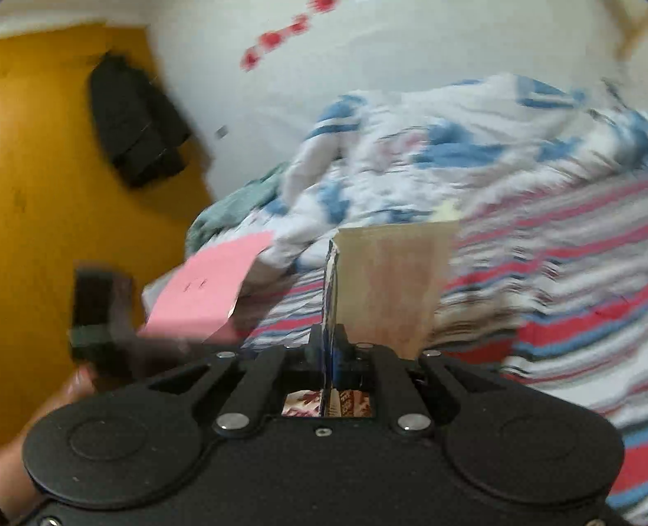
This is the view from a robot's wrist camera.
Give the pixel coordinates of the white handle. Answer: no white handle in view
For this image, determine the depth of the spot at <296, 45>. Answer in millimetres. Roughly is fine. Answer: about 1276 mm
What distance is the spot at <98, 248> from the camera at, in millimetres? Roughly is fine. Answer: about 1189 mm
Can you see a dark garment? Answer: yes
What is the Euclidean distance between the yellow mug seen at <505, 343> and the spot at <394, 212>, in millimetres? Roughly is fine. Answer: yellow mug not visible
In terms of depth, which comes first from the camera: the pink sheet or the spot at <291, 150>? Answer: the pink sheet
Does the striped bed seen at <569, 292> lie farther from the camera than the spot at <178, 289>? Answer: no
